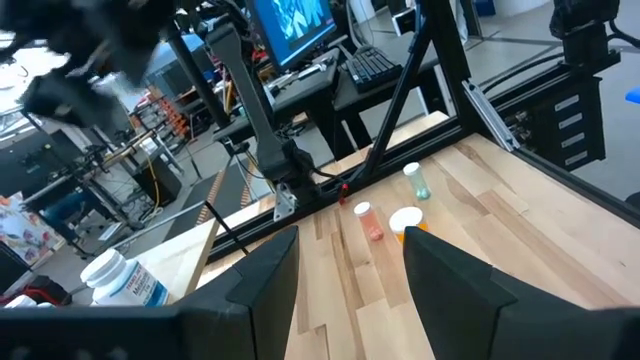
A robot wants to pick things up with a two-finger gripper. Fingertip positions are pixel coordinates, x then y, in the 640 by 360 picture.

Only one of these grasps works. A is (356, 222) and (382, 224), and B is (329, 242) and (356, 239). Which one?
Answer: A

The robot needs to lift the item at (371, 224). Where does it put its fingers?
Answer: [[357, 229], [383, 215]]

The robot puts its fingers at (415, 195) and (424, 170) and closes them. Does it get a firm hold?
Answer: Yes

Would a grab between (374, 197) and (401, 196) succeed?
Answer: No

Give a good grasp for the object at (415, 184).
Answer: [[404, 187], [430, 177]]

